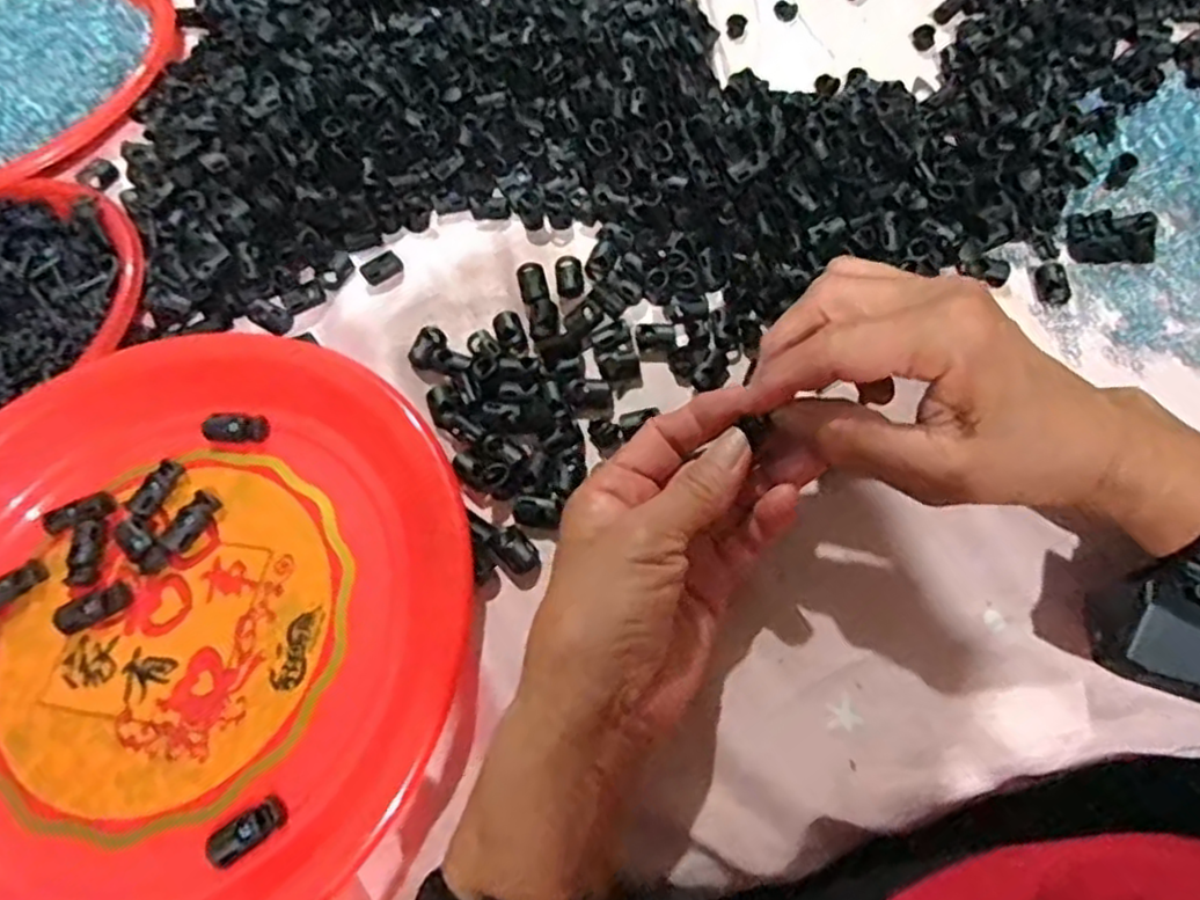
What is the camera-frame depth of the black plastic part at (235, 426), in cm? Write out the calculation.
Edges: (200, 427), (269, 429)
True span across the view ≈ 3.3 cm
Span in the image = √((269 - 200)² + (429 - 427)²) = 69 px
Focal length ≈ 780 px
Distance = focal length · true span / span in the image = 780 · 3.3 / 69 = 37.3 cm
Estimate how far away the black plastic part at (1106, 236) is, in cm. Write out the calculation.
Edges: (1065, 236), (1156, 236)
True span across the view ≈ 4.6 cm
Span in the image = 1156 - 1065 = 91 px
Distance = focal length · true span / span in the image = 780 · 4.6 / 91 = 39.4 cm
